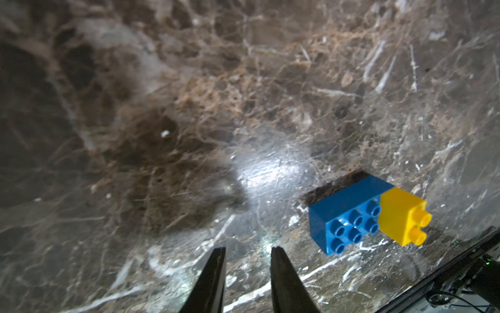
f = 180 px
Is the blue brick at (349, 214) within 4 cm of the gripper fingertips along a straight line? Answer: no
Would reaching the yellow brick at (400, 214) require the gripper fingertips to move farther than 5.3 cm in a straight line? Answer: yes
